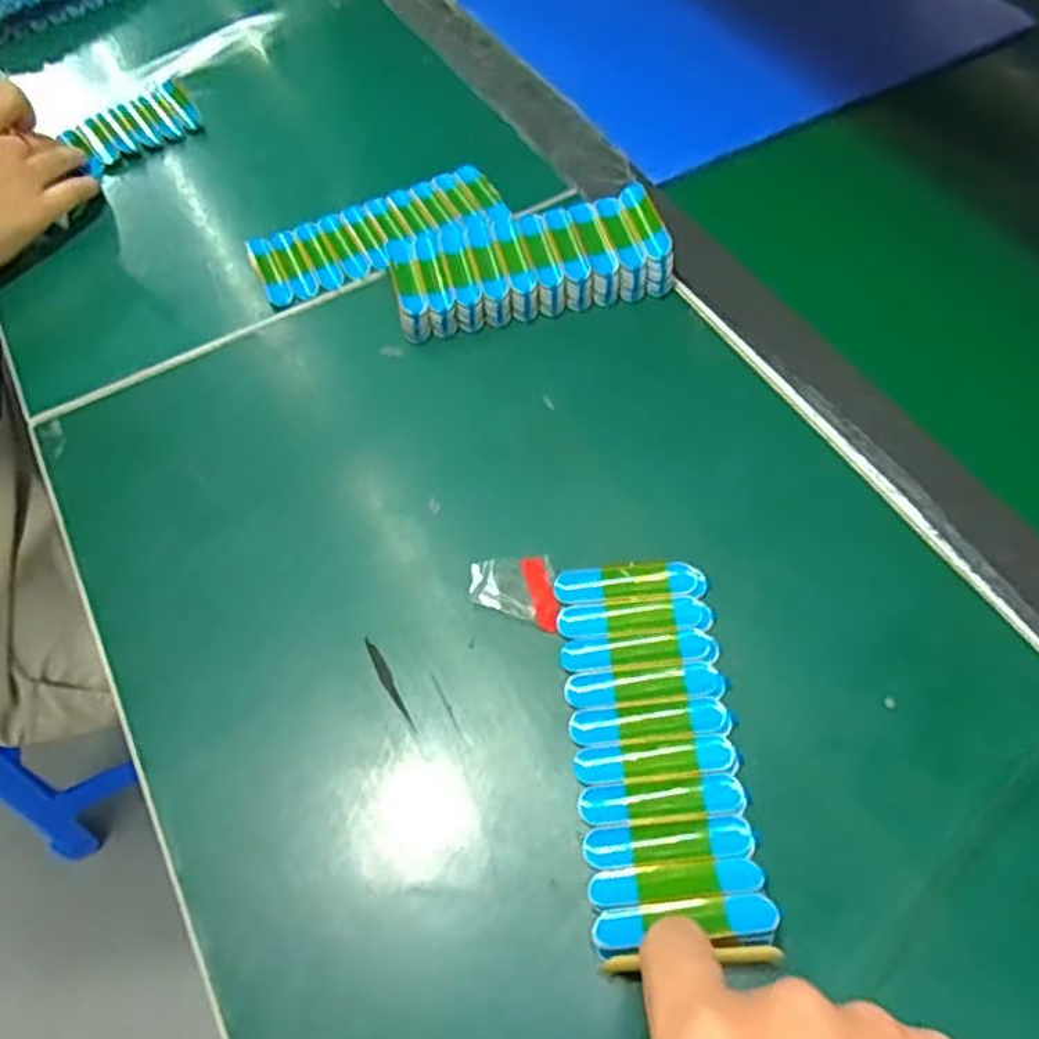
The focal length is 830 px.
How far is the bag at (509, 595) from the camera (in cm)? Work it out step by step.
Edge pixels: (469, 594), (555, 594)
Physical span ≈ 3.8 cm
Span in pixels = 555 − 469 = 86 px
Depth = focal length × physical span ÷ span in pixels = 830 × 3.8 ÷ 86 = 36.7 cm
